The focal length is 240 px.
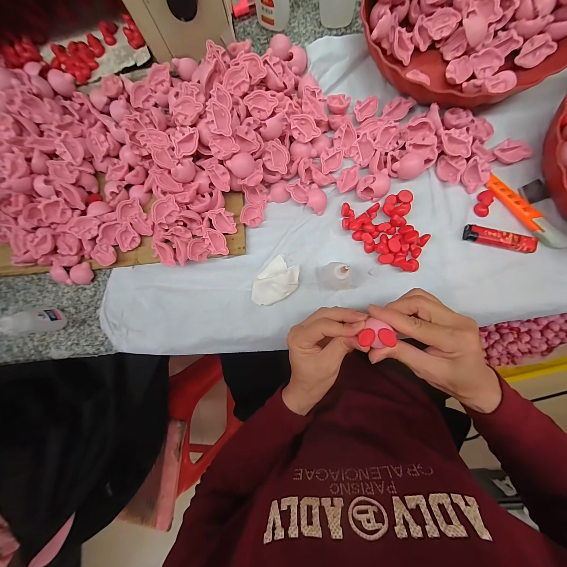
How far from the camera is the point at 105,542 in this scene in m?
1.124

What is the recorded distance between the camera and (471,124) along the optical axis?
0.939 ft

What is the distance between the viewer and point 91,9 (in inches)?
13.77

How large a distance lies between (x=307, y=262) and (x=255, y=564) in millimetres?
272

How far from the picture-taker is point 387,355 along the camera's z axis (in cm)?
23.4

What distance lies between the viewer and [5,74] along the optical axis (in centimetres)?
30.2

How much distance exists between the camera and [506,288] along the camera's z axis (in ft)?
0.939

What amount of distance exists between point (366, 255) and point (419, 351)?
129 millimetres

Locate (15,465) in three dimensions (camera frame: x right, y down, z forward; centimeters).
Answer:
(-37.5, 25.6, 34.0)

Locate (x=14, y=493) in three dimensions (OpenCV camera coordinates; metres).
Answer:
(-0.366, 0.285, 0.330)

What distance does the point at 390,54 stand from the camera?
0.315m

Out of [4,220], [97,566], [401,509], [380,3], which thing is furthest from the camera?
[97,566]

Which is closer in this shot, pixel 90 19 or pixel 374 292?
pixel 374 292

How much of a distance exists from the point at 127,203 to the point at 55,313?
0.607 ft

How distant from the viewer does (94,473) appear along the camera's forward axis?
0.380m

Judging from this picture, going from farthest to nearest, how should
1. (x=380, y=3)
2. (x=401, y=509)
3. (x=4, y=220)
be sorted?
(x=4, y=220)
(x=380, y=3)
(x=401, y=509)

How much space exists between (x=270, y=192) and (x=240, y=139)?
6.9 centimetres

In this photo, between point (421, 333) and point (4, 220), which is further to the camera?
point (4, 220)

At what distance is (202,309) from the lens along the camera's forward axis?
1.052ft

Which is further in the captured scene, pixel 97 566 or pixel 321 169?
pixel 97 566

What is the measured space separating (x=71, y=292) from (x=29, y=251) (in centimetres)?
6.8

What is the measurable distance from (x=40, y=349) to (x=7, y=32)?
0.454 meters

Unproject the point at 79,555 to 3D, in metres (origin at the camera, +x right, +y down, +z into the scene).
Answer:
(-0.859, 1.146, 1.021)
